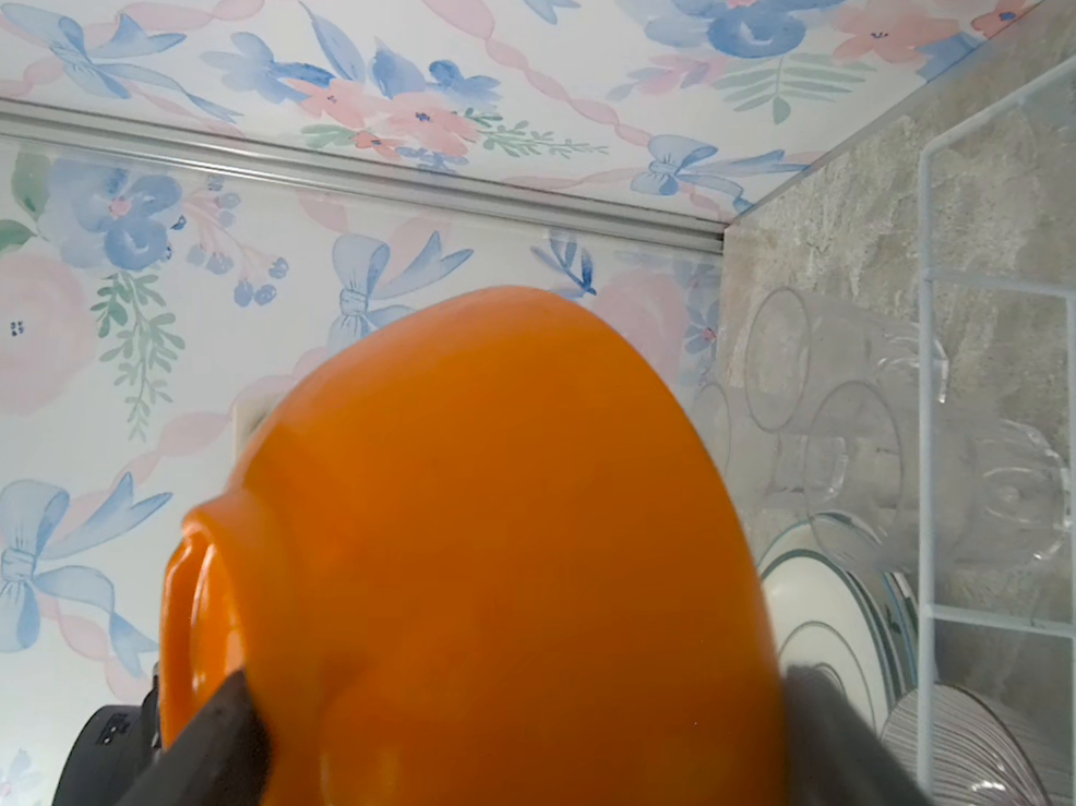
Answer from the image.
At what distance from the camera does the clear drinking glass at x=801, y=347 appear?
The range from the camera to the clear drinking glass at x=801, y=347 is 589 mm.
